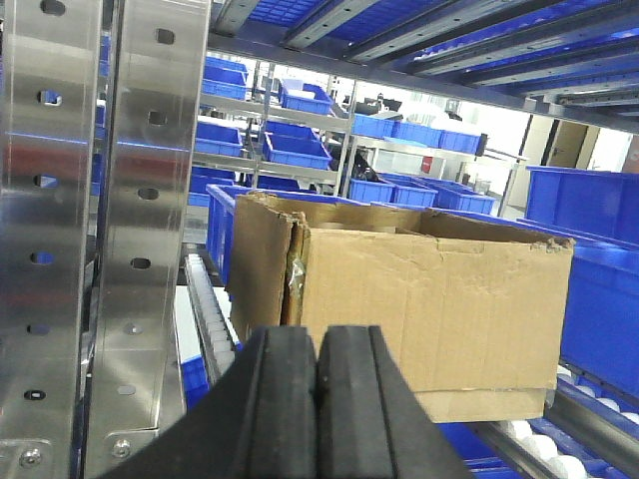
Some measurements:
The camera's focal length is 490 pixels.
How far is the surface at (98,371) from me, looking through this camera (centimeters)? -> About 33.0cm
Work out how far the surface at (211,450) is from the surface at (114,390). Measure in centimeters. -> About 30.5cm
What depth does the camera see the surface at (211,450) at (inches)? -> About 2.8in
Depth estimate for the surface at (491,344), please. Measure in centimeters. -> About 49.4cm
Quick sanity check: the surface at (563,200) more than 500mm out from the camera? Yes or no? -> Yes
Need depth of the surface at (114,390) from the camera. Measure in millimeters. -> About 338mm
